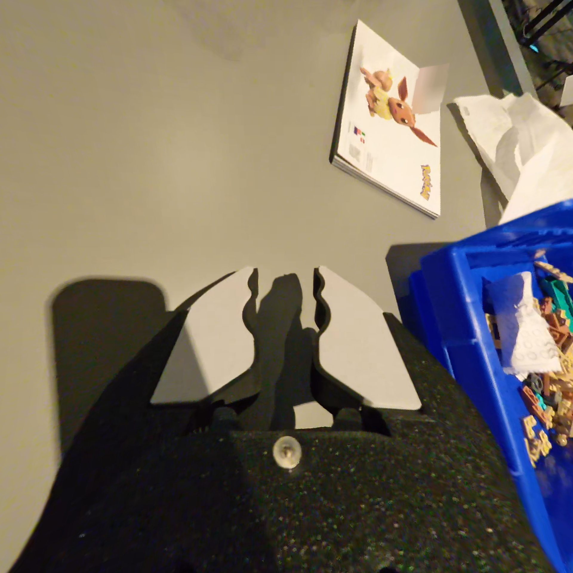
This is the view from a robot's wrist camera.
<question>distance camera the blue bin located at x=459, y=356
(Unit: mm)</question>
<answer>The depth is 162 millimeters.</answer>
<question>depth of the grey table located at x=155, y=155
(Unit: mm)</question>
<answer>Looks like 148 millimeters.</answer>
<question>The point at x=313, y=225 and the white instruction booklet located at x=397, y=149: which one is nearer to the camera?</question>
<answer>The point at x=313, y=225 is closer.</answer>
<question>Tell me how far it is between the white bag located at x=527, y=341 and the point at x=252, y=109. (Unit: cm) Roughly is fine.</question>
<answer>Approximately 30 centimeters.</answer>
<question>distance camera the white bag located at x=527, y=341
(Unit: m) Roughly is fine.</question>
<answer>0.21 meters from the camera.</answer>
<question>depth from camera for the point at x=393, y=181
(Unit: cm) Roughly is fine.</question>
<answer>Maybe 22 centimeters.</answer>
